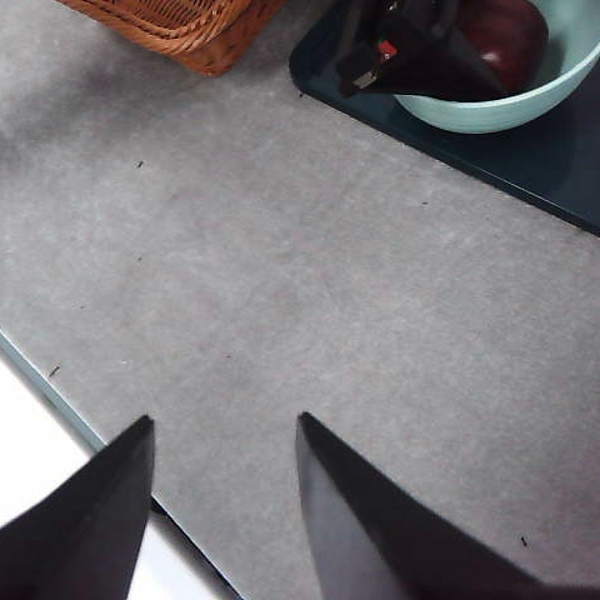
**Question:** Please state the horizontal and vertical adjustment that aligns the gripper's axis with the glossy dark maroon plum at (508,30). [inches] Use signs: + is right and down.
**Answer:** [5.7, -3.7]

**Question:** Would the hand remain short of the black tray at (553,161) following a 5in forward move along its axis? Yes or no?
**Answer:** Yes

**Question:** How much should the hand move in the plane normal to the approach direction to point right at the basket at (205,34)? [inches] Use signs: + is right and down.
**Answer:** [-0.4, -3.8]

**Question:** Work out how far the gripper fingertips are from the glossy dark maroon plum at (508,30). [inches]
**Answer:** 10.8

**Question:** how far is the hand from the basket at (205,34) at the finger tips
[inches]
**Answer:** 11.6

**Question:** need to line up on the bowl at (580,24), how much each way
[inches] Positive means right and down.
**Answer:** [7.6, -3.9]

